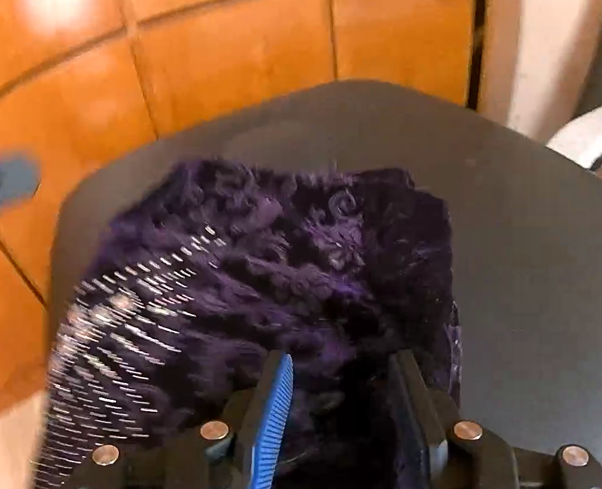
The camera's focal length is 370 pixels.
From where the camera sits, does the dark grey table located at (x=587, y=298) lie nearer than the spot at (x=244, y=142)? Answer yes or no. Yes
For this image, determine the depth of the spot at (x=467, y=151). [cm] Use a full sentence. The camera sees the spot at (x=467, y=151) at a depth of 34.0 centimetres.
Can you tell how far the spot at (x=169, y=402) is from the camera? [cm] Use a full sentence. From the viewpoint of this photo, the spot at (x=169, y=402) is 14.9 centimetres away.
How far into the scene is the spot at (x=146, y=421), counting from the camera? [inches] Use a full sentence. The spot at (x=146, y=421) is at a depth of 5.7 inches.
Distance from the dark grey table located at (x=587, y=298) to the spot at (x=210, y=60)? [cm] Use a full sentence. The 3D distance between the spot at (x=210, y=60) and the dark grey table located at (x=587, y=298) comes to 60.0 centimetres.
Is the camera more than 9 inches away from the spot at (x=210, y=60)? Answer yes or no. Yes
